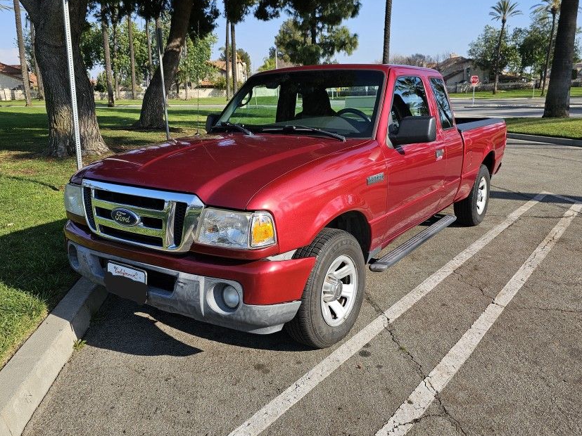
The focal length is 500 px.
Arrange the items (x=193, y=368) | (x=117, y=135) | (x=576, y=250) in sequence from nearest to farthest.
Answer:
(x=193, y=368)
(x=576, y=250)
(x=117, y=135)

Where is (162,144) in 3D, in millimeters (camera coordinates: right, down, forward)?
(-1000, -571, 3833)

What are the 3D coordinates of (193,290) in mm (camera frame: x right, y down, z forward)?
(-542, 402, 2749)

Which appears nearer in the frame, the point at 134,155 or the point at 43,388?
the point at 43,388

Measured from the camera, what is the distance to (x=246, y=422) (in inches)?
101

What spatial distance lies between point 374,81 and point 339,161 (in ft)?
3.85

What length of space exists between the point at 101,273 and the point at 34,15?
7486 millimetres

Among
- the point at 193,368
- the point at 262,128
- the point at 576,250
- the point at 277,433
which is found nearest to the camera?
the point at 277,433

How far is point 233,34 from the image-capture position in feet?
108

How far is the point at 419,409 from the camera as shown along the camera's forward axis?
2.68m

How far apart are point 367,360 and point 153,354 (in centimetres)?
140

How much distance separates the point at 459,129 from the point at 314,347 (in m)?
3.19

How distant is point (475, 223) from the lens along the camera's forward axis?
6.09 m

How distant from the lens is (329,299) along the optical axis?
320cm

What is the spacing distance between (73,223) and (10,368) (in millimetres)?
1135

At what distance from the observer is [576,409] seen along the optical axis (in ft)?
8.72

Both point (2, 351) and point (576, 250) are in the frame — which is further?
point (576, 250)

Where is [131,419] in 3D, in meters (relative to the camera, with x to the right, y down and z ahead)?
(-0.85, 1.07, 2.61)

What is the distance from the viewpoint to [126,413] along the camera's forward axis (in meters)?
2.66

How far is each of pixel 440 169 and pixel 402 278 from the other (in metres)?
1.08

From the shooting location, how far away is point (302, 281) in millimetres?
2860

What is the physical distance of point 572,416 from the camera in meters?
2.60
